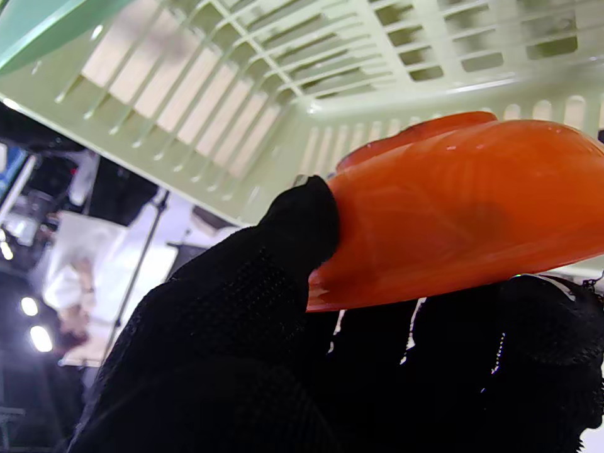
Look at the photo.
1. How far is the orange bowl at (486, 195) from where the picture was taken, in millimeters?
85 millimeters
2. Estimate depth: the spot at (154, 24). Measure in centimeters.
29.3 centimeters
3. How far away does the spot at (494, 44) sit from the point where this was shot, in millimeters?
239 millimeters
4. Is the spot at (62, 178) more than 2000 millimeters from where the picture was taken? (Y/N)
Y
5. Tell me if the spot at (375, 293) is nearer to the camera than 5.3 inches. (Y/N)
Y
